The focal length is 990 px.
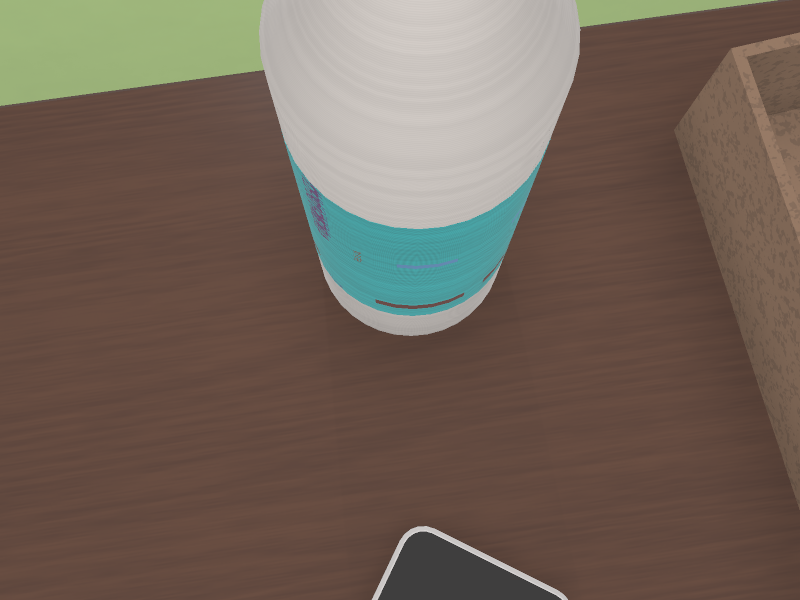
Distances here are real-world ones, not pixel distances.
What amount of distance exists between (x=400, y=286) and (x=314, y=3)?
136 mm

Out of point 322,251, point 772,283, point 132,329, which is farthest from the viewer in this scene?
point 132,329

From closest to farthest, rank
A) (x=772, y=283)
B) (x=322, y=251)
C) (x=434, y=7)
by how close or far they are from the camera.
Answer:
(x=434, y=7) → (x=322, y=251) → (x=772, y=283)

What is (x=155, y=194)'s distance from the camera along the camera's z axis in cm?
42.0

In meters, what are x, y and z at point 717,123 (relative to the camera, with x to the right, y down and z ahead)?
(0.122, -0.068, 0.381)

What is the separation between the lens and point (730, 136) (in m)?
0.372

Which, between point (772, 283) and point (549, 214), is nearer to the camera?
point (772, 283)

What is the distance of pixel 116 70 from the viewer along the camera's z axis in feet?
3.460

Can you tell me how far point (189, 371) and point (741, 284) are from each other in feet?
0.739

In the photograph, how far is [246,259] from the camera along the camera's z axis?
414 millimetres

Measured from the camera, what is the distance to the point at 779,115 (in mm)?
426

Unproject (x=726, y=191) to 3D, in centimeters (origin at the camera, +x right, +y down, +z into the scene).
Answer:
(12.8, -4.3, 38.8)

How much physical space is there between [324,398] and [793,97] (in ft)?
0.755

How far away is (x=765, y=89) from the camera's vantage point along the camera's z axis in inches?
15.44

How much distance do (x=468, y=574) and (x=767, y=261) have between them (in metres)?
0.162

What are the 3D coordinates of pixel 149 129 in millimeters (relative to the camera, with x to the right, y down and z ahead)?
(-108, -74, 427)

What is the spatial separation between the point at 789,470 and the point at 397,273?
192 millimetres

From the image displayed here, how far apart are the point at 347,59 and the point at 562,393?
0.230 metres

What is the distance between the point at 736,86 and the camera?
35.7 centimetres

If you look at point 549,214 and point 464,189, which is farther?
point 549,214

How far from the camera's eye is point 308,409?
0.400 meters

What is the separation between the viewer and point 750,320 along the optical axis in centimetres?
39.5

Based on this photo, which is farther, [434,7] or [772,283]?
[772,283]
